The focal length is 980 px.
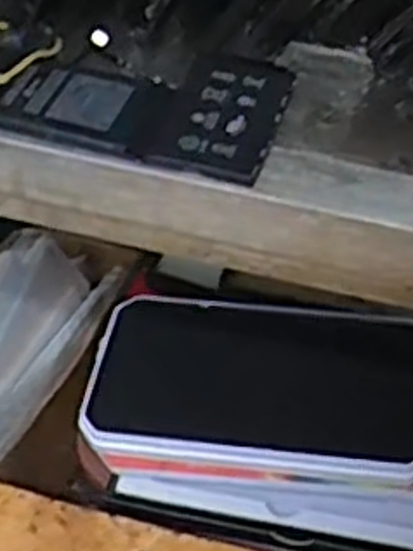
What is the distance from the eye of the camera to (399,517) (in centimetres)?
47.0

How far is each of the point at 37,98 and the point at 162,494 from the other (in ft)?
0.784

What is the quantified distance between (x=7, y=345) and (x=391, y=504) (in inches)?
10.86

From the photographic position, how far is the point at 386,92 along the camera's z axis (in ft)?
1.124

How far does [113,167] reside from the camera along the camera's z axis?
31.9cm

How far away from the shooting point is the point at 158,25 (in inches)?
13.86

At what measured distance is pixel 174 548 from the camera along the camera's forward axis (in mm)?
474

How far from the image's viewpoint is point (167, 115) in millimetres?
327

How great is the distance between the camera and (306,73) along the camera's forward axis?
0.345 meters

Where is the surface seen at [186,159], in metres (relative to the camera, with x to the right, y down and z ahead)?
(-0.006, -0.037, 0.313)

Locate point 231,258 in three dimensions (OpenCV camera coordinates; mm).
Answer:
(9, -6, 336)

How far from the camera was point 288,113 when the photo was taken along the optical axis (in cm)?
33.3

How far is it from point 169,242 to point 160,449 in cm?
17.9

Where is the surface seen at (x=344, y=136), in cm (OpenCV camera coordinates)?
(4.7, -4.7, 33.0)

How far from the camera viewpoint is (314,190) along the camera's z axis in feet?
1.015
